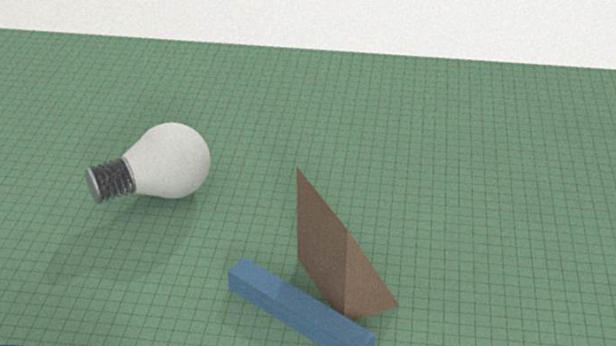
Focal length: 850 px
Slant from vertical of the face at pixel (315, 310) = 90 deg
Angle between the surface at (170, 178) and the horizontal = 81 deg
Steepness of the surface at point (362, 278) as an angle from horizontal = 90 deg
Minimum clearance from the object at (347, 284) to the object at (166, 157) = 0.085 m
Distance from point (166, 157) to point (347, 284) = 0.157 m
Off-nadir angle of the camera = 53 deg
